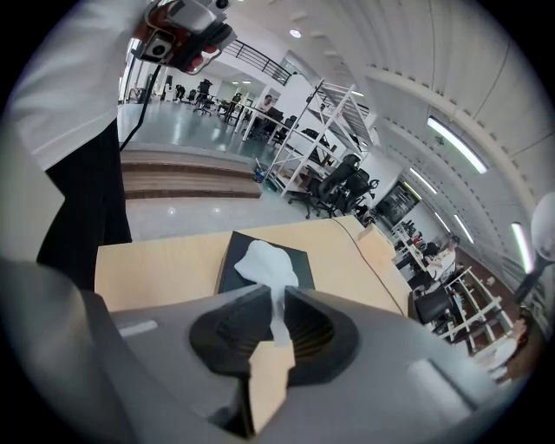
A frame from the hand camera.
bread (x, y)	no bread in view
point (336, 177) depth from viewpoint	1.7 meters
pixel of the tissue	(265, 264)
